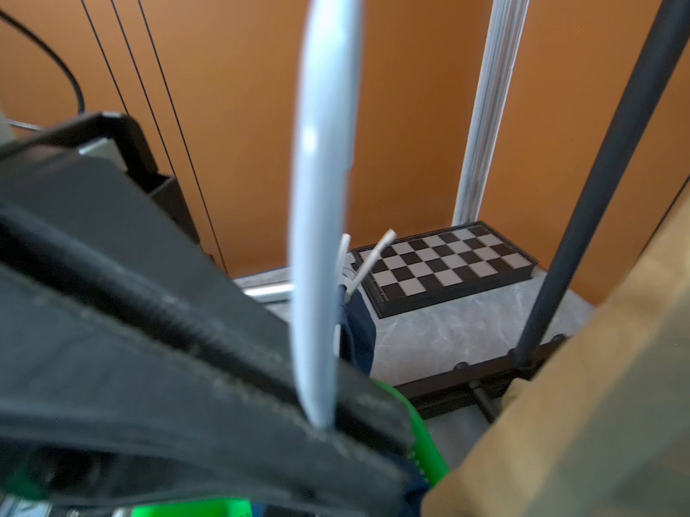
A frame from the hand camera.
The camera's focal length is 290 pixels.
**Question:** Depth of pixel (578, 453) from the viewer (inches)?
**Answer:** 2.6 inches

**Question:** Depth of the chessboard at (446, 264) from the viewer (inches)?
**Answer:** 22.5 inches

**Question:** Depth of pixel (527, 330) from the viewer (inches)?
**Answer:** 15.0 inches

